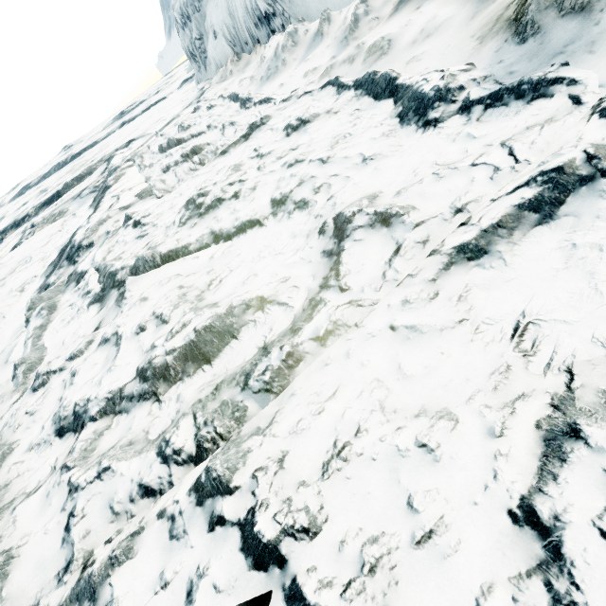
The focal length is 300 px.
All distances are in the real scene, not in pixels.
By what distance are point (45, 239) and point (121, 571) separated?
1147cm

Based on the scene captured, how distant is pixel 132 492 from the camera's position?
2.54 metres

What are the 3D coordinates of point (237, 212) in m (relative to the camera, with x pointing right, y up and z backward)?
(-1.03, 1.42, -4.76)

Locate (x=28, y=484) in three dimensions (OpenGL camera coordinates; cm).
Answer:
(-297, -196, -328)

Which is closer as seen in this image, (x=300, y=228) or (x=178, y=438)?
(x=178, y=438)

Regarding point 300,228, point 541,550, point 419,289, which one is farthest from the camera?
point 300,228

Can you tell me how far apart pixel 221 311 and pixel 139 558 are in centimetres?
211

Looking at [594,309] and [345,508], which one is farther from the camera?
[594,309]

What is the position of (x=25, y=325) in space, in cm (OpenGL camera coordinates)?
(-567, -45, -618)

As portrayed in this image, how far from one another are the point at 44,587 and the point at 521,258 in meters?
4.62

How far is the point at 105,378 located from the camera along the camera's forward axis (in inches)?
141

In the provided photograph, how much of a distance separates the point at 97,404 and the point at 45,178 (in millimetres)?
27554

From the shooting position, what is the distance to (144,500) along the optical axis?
2523 millimetres

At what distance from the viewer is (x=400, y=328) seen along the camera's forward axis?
7.82 ft

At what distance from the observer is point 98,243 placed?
22.7 ft

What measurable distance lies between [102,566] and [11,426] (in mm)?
2956

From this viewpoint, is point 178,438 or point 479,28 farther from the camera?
point 479,28

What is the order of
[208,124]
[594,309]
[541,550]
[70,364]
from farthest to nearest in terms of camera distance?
[208,124] > [70,364] > [594,309] > [541,550]

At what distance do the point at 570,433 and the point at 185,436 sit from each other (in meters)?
2.58

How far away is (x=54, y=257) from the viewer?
8.38 meters

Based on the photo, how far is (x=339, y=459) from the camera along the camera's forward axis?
74.7 inches

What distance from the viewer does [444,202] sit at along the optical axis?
2973 mm

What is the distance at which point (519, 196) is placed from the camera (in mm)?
2594
